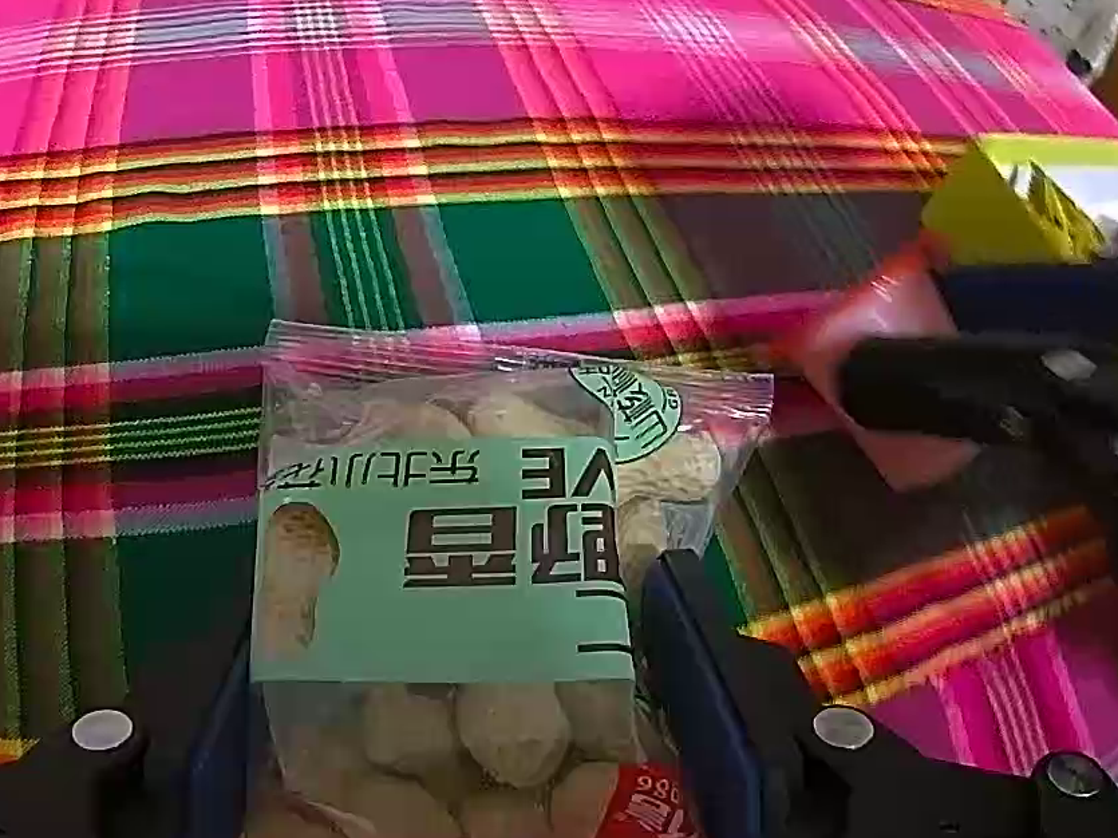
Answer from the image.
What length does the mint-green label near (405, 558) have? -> 1.7 inches
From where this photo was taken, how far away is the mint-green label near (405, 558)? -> 3.7 inches
